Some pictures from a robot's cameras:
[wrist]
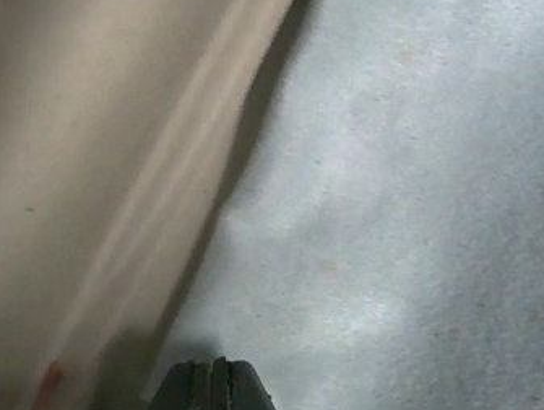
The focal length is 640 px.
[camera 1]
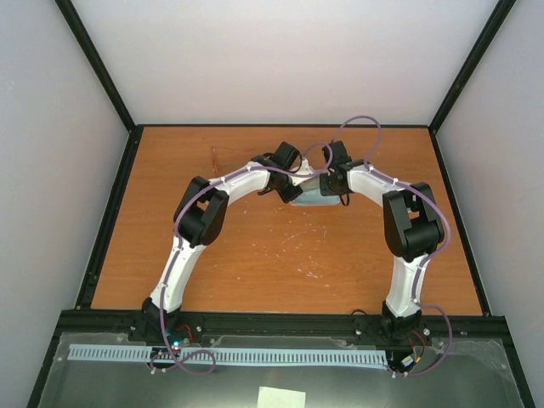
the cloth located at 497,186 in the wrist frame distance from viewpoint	10 cm
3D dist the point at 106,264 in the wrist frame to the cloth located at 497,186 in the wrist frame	6 cm
